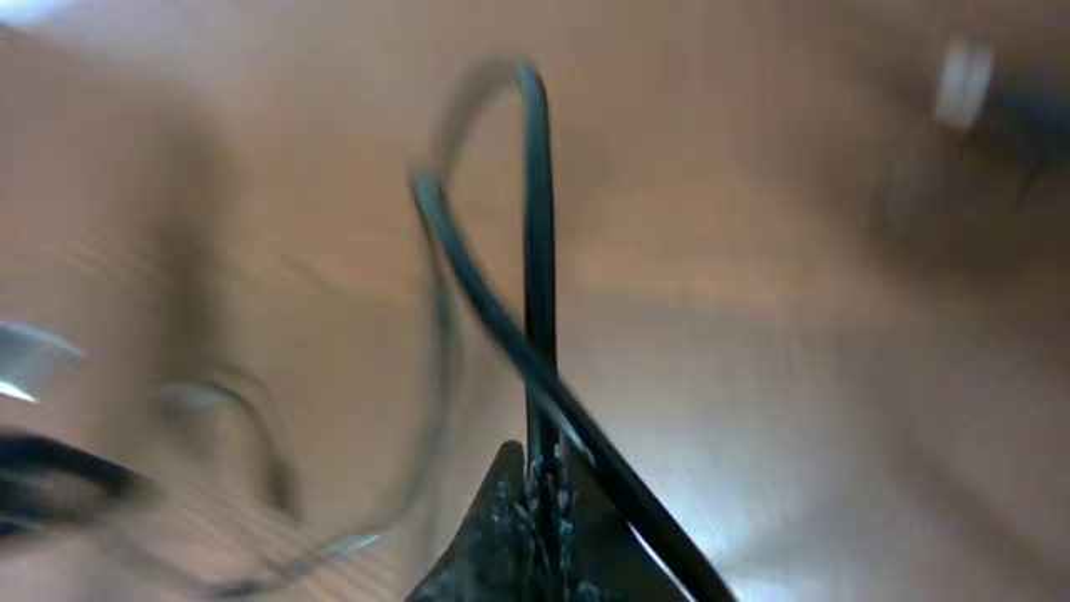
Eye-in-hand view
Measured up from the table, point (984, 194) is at 0.0 cm.
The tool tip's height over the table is 12.7 cm.
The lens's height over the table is 21.2 cm.
